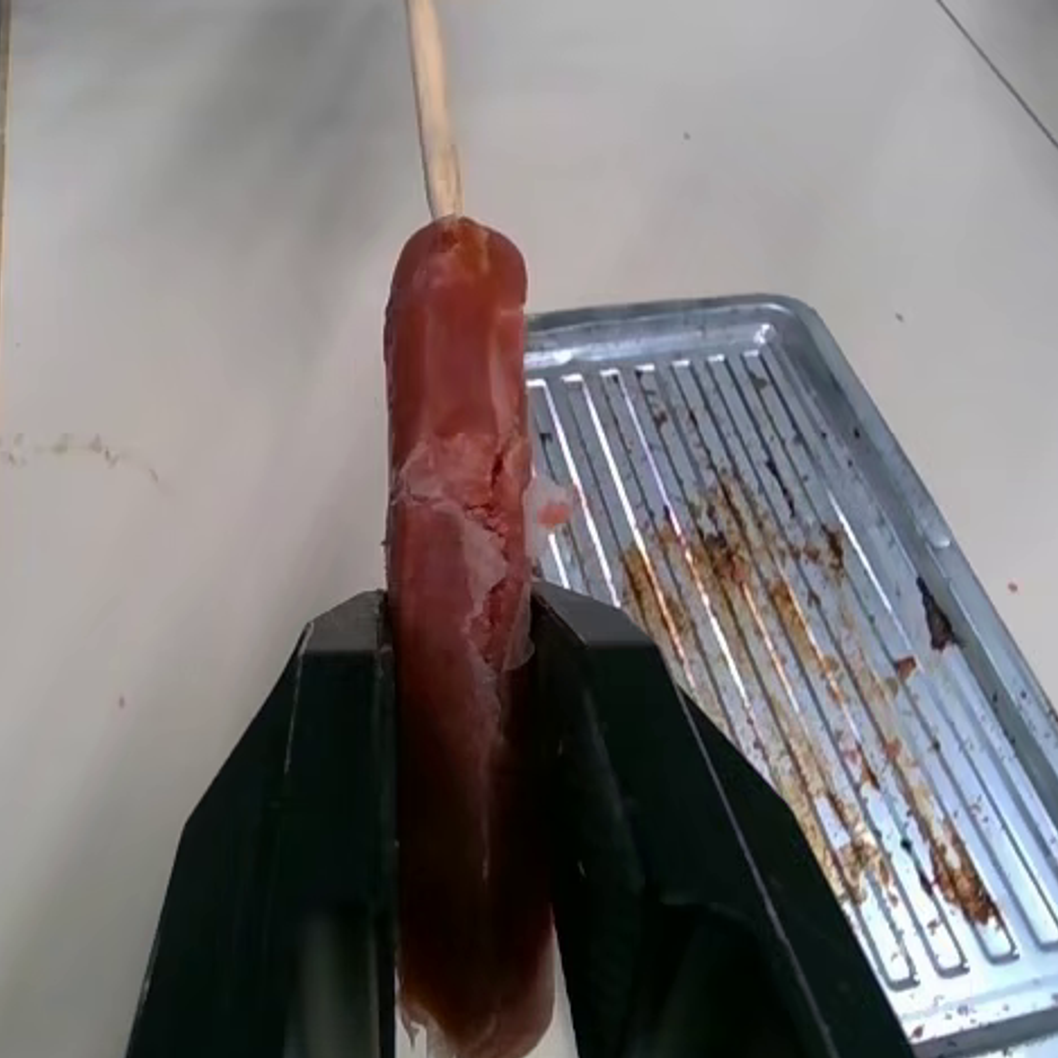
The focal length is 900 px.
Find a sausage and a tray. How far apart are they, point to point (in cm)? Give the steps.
Sausage: at (477, 923), depth ≈ 7.8 cm
Tray: at (756, 519), depth ≈ 25.7 cm
Gap in the image plane ≈ 10.1 cm
Depth gap = 25.7 - 7.8 = 17.9 cm
Straight-line distance = √(gap in the image plane² + depth gap²) = √(10.1² + 17.9²) = 20.6 cm
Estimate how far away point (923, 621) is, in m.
0.242
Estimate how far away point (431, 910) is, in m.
0.080
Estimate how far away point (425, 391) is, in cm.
9.5
